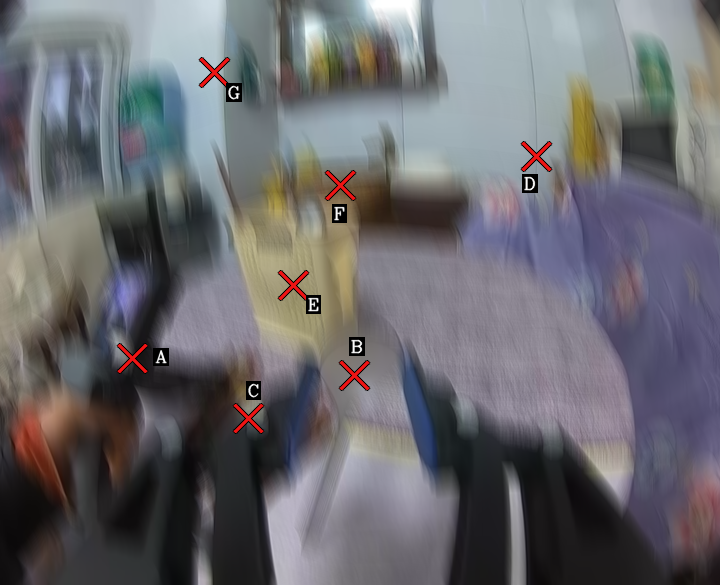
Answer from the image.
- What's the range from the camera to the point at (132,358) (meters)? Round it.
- 0.15 metres
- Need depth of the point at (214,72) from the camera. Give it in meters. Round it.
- 0.77 metres
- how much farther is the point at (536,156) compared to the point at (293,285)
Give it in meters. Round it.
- 0.71 metres
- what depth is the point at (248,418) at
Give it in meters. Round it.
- 0.07 metres
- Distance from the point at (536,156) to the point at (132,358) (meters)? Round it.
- 1.41 metres
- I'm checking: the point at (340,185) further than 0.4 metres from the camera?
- yes
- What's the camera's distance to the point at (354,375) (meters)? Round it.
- 0.12 metres
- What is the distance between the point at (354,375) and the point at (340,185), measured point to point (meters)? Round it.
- 0.83 metres
